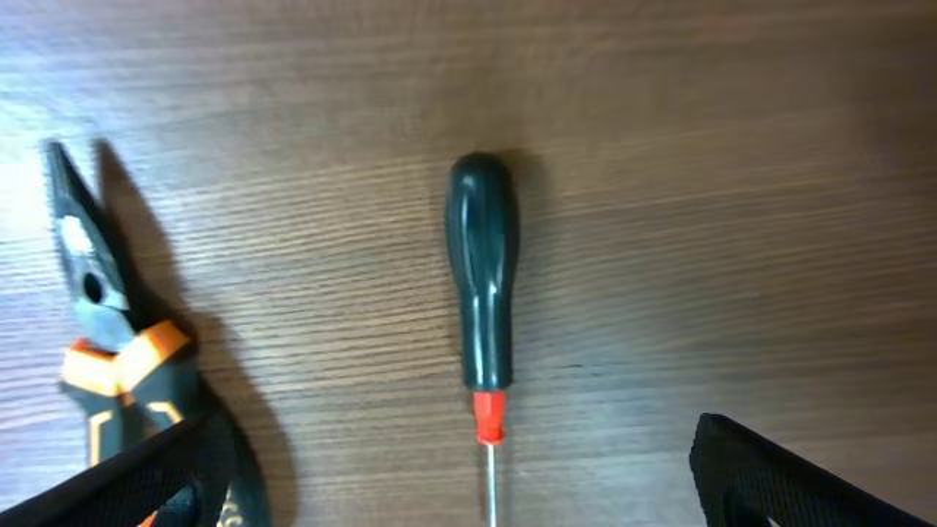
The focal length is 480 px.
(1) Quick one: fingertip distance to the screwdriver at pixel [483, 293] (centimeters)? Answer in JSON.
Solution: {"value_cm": 6.0}
